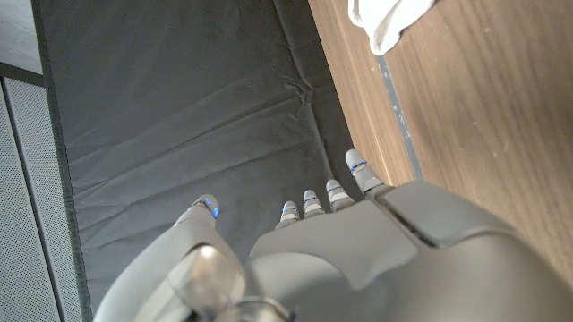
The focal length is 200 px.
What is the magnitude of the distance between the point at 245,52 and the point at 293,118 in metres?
0.211

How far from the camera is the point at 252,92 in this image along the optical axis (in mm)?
526

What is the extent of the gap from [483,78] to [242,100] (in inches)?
18.84

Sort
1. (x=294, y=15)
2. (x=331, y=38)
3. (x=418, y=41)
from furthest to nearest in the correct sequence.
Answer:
(x=294, y=15), (x=331, y=38), (x=418, y=41)

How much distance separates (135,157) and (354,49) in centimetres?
61.4

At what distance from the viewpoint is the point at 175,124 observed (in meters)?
0.559

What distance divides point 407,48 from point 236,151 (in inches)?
16.53

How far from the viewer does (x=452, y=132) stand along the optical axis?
0.555 ft

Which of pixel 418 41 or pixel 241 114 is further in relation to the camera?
pixel 241 114

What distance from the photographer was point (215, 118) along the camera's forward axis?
21.25 inches

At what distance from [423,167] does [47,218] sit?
3.112ft

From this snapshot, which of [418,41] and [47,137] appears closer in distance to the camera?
[418,41]

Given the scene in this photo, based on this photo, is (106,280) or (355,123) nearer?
(355,123)

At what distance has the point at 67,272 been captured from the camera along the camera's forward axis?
1.903 ft

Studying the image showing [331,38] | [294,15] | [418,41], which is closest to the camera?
[418,41]

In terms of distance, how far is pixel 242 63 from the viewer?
533mm

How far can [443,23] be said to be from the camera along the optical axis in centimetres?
14.4

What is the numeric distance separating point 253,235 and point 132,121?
468 mm

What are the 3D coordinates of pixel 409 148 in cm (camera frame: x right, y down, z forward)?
(15.7, -2.0, 24.5)

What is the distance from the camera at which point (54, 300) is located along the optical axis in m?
0.582

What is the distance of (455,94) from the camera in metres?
0.153

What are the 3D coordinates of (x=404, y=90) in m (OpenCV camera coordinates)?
(0.133, -0.076, 0.217)

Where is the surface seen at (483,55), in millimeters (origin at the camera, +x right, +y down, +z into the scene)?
(125, -64, 124)
